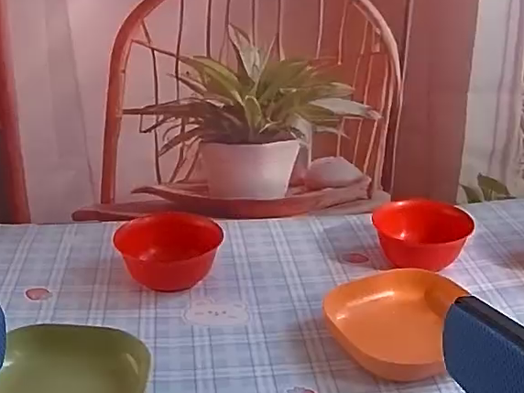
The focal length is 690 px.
If air were blown at the red bowl at (180, 237) from the outside inward toward the photo's middle, which way would the red bowl at (180, 237) be pushed, left or right? Answer: Right.
Is there more horizontal room between the green plate at (68, 390) and the left edge of the photo than between it and the right edge? Answer: No.
